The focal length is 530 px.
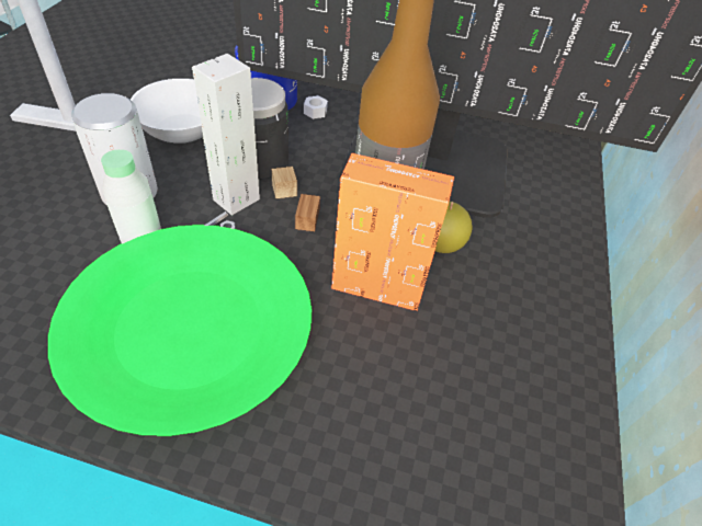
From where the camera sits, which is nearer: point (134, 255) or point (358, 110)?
point (134, 255)

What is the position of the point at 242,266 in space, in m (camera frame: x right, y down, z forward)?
(-0.119, 0.004, 0.580)

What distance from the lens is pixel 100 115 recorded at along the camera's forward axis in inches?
21.83

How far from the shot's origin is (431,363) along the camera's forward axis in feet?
1.735

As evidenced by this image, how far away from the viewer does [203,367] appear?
1.646 ft

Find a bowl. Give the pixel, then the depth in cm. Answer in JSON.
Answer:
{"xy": [170, 111], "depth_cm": 76.1}

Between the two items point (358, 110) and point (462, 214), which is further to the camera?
point (358, 110)

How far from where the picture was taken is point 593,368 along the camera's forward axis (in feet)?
1.770

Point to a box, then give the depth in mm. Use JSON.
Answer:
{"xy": [228, 130], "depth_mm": 560}

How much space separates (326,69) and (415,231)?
29.5cm

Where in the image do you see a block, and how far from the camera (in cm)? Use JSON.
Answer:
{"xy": [284, 182], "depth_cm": 65.4}

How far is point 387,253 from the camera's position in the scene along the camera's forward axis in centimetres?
51.7

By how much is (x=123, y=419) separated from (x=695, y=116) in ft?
2.510

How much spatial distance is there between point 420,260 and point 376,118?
5.55 inches

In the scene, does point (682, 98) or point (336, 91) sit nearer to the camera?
point (682, 98)

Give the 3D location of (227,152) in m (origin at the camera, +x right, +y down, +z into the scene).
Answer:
(-0.135, -0.121, 0.577)

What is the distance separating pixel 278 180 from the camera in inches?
25.73

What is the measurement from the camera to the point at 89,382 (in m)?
0.470

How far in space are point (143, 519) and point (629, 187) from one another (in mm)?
1139

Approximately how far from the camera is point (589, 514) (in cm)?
44.4
